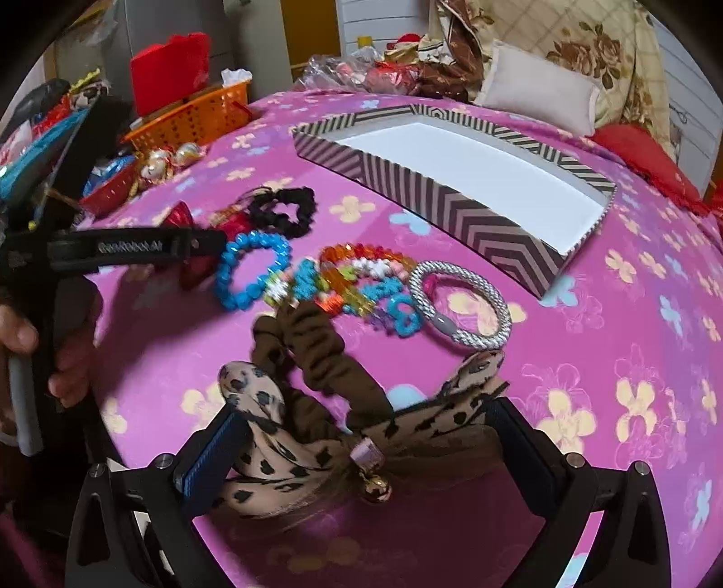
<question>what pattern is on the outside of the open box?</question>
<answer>zigzag chevron stripes</answer>
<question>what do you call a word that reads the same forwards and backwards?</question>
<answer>it's called a palindrome, like "level".</answer>
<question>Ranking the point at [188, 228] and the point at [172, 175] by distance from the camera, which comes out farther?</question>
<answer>The point at [172, 175].</answer>
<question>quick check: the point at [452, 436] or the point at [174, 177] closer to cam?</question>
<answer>The point at [452, 436].</answer>
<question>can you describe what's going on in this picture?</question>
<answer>a gripper with two dark jaws is reaching around a brown hair tie with a spotted bow on a table with a pink floral cover. colorful beaded bands, a dark hair tie and an open box with a white inside sit nearby. an orange basket, a pale pillow and other household clutter are in the background.</answer>
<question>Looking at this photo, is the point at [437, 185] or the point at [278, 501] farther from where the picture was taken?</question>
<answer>The point at [437, 185].</answer>
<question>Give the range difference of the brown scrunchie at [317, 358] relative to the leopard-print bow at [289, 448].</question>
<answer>~1.1 in.</answer>
